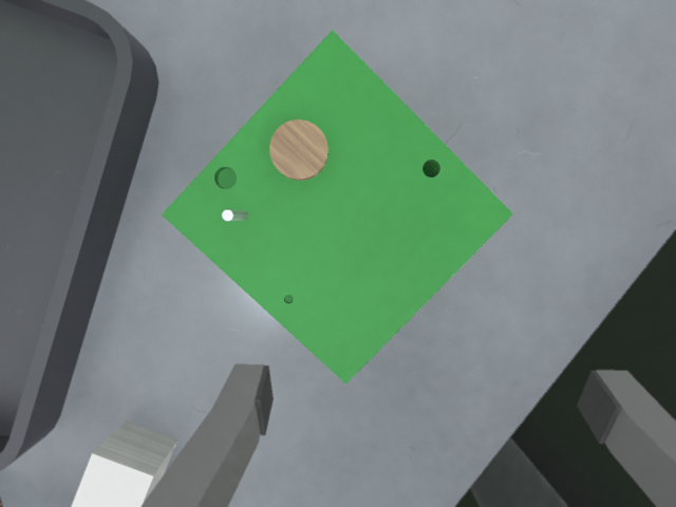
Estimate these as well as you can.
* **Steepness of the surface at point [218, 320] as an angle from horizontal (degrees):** 0 deg
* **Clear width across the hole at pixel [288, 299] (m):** 0.005 meters
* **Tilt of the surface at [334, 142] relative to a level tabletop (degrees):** 0 deg
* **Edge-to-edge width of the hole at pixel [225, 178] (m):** 0.011 meters
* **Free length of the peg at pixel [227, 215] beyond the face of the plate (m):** 0.032 meters
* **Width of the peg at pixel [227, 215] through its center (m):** 0.004 meters
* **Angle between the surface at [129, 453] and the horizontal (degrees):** 90 deg
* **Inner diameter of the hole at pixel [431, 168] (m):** 0.009 meters
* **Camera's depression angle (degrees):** 84 deg
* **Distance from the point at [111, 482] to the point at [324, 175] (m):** 0.212 meters
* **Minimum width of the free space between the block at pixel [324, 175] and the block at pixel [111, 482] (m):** 0.122 meters
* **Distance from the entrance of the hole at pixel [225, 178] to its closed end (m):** 0.006 meters
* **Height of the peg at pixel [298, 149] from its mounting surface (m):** 0.009 meters
